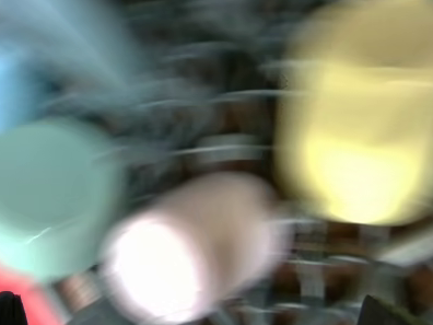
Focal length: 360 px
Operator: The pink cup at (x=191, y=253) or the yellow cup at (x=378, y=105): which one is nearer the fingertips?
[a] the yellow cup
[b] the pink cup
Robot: [b] the pink cup
